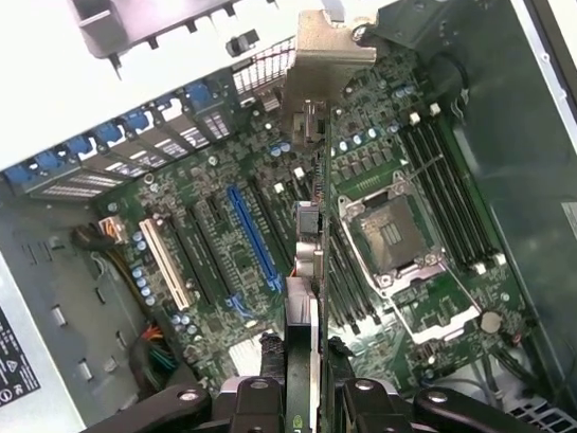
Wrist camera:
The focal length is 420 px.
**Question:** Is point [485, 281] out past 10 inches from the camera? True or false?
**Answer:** true

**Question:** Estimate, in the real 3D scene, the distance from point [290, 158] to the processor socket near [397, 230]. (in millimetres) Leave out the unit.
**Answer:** 118

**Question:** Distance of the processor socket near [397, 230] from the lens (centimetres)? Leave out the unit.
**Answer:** 38.5

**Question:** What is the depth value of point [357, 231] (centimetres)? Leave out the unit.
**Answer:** 38.4

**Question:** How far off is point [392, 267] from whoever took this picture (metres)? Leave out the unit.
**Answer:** 0.383

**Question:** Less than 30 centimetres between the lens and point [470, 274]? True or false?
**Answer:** false

